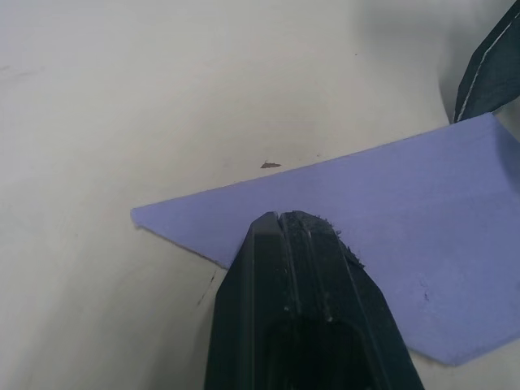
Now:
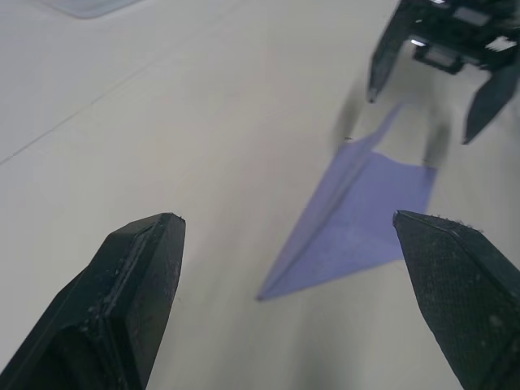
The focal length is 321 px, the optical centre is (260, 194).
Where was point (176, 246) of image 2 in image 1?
on the gripper
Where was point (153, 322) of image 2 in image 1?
on the gripper
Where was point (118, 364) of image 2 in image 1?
on the gripper
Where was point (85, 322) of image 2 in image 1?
on the gripper
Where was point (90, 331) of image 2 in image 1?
on the gripper
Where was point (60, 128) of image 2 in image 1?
out of view
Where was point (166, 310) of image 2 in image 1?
on the gripper
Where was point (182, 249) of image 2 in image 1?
on the gripper
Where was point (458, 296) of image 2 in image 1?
on the gripper
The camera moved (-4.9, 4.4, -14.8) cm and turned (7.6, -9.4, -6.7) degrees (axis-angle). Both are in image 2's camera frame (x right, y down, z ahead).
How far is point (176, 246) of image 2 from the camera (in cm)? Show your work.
In image 1: it moves with the camera, so can't triangulate
Depth ≈ 9.2 cm
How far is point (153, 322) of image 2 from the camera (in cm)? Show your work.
In image 1: it moves with the camera, so can't triangulate
Depth ≈ 7.0 cm
